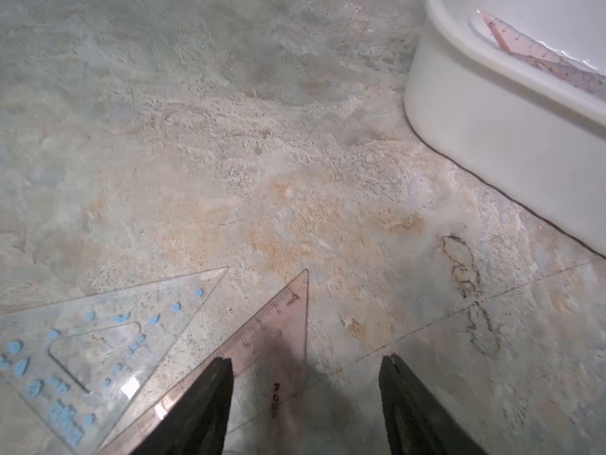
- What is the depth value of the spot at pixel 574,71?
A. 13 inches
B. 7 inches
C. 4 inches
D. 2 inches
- B
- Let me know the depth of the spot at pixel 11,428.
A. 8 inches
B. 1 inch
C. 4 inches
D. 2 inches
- C
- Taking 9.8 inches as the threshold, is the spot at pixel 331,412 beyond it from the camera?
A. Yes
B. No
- B
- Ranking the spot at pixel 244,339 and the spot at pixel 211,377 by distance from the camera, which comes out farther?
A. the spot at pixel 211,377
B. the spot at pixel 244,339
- B
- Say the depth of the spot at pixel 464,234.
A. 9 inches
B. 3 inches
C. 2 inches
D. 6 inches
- D
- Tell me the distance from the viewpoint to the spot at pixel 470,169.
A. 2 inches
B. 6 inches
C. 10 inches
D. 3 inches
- B
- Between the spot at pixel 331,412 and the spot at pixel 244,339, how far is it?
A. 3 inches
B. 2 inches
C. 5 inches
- B
